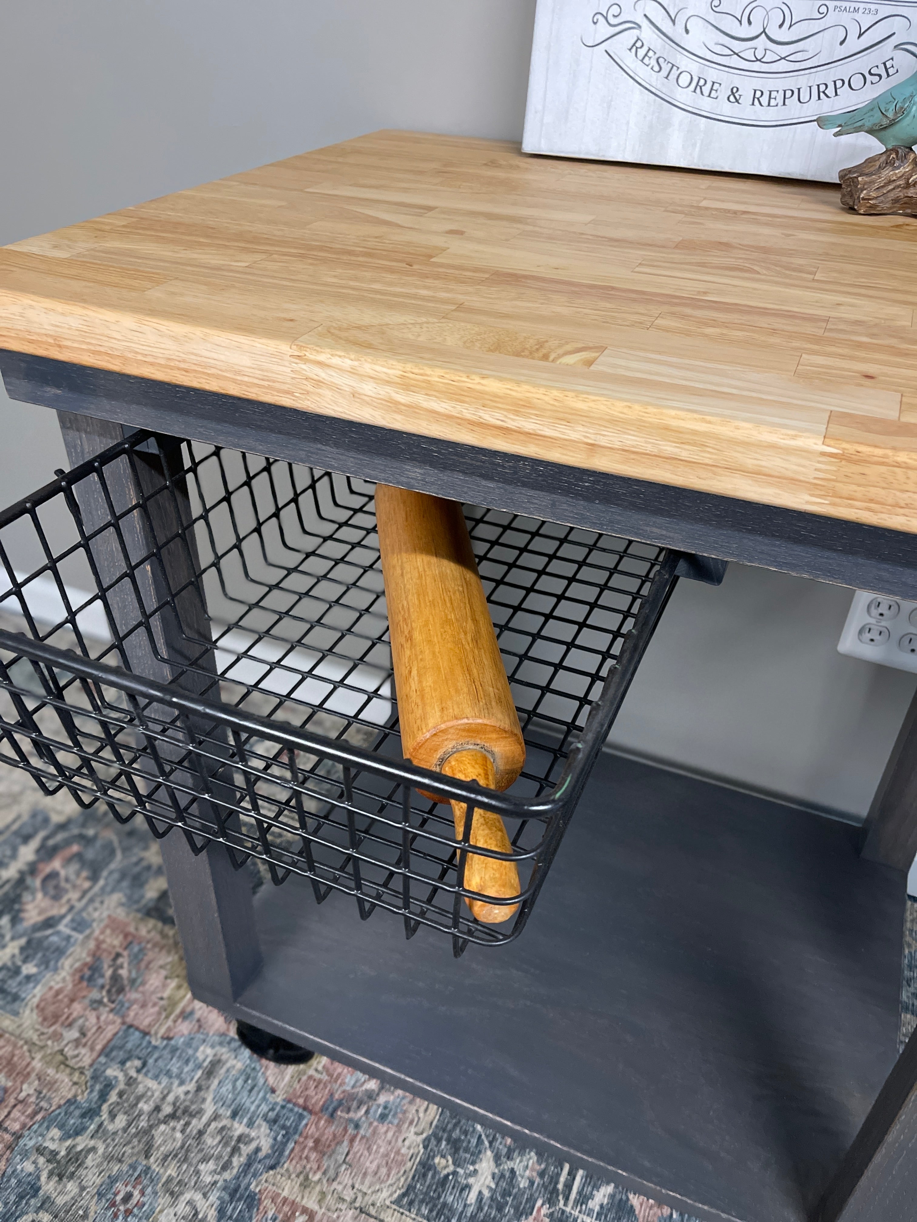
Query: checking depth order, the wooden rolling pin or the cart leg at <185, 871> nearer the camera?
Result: wooden rolling pin
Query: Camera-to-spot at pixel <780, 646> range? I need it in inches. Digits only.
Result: 47.8
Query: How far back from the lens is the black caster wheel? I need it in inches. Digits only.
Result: 45.2
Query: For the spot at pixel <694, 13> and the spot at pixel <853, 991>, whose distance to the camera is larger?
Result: spot at pixel <853, 991>
